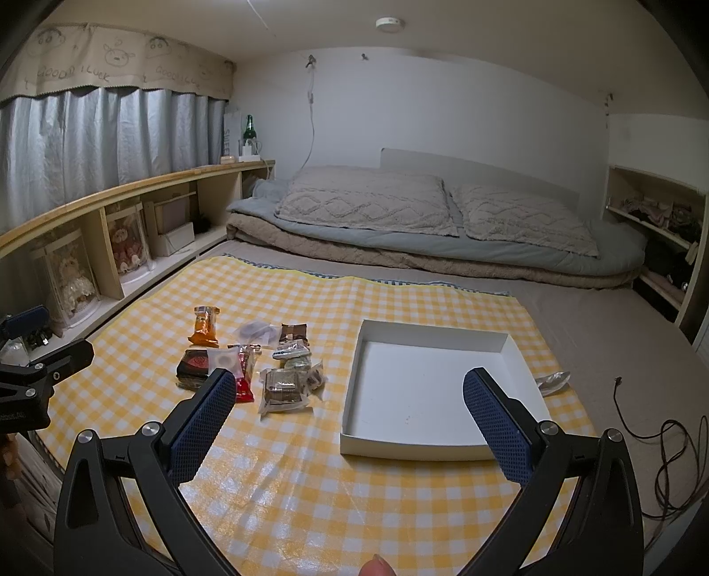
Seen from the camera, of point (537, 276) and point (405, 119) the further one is point (405, 119).
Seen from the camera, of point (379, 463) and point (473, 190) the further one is point (473, 190).
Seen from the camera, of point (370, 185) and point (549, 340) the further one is point (370, 185).
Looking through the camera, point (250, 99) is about 110 cm away.
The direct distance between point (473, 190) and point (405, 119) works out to 45 cm.
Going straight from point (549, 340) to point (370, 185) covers 84 cm.
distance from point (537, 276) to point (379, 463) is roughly 89 cm
